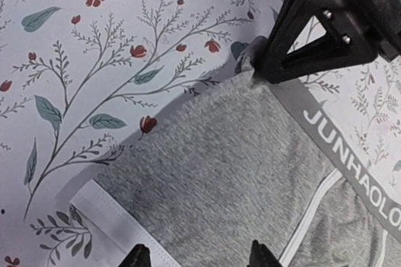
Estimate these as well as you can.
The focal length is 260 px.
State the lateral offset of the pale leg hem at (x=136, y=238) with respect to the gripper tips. left 3.8 centimeters
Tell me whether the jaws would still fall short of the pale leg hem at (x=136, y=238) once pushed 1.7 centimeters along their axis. yes
